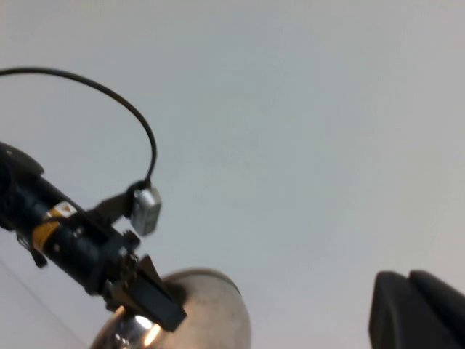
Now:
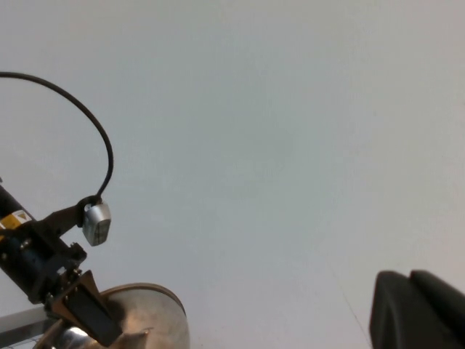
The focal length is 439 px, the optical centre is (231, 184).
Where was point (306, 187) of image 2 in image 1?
[340, 285]
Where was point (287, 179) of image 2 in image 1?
[320, 275]
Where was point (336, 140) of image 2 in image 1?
[372, 241]
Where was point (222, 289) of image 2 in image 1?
out of view
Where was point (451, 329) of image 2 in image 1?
on the gripper
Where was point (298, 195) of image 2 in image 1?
[331, 293]
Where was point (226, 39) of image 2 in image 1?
[266, 134]
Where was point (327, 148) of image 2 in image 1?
[362, 248]
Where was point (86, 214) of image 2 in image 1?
moved
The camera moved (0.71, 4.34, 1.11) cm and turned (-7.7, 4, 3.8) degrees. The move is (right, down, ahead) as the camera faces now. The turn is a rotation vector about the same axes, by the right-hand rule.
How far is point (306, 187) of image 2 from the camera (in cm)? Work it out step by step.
In image 1: (340, 285)
Lens distortion: small
With the camera's turn undone = (340, 285) rotated by (7.7, -4, -3.8) degrees = (310, 217)
Parallax in y = 217 - 187 = 30 px
Pixels from centre = 217 - 184 = 33 px
Depth = (focal length × move down - pixels from centre × move ahead) / parallax = (439 × 4.34 - 33 × 1.11) / 30 = (1905.26 - 36.63) / 30 = 1868.63 / 30 = 62.3 cm
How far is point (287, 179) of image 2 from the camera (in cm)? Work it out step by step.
In image 1: (320, 275)
Lens distortion: small
With the camera's turn undone = (320, 275) rotated by (7.7, -4, -3.8) degrees = (291, 209)
Parallax in y = 209 - 179 = 30 px
Pixels from centre = 209 - 184 = 25 px
Depth = (focal length × move down - pixels from centre × move ahead) / parallax = (439 × 4.34 - 25 × 1.11) / 30 = (1905.26 - 27.75) / 30 = 1877.51 / 30 = 62.6 cm
